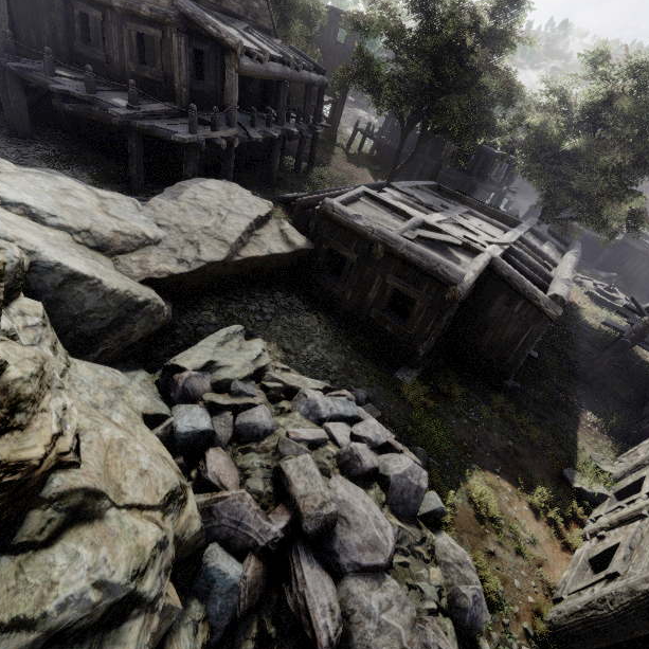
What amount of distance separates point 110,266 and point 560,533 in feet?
35.3

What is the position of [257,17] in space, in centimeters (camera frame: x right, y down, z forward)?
(-306, -1408, 1556)

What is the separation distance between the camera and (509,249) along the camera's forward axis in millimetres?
11338

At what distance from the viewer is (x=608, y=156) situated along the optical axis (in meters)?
14.6

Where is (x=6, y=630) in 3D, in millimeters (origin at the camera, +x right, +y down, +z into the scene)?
(-1769, 1705, 1875)

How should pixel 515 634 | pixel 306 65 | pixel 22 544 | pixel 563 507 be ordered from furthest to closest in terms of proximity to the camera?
pixel 306 65, pixel 563 507, pixel 515 634, pixel 22 544

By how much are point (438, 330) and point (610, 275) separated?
26.7 m

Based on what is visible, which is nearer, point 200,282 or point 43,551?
point 43,551

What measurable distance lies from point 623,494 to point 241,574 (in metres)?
8.93

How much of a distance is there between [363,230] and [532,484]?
24.7ft

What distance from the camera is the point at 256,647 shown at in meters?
3.72

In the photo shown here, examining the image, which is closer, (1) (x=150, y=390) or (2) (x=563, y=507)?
(1) (x=150, y=390)

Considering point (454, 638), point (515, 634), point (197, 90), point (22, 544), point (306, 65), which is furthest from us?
point (306, 65)

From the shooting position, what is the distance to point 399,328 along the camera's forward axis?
30.9ft

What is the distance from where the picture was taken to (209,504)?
4.29 m

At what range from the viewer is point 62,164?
11866 millimetres

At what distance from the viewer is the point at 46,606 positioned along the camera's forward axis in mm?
2022

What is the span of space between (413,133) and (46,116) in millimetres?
27125

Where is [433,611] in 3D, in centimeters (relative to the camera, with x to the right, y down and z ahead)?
(153, 403, 476)

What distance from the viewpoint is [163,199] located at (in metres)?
8.99

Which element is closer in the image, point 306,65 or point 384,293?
point 384,293

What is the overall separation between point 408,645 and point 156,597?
2.90 meters

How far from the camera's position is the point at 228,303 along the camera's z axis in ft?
30.4
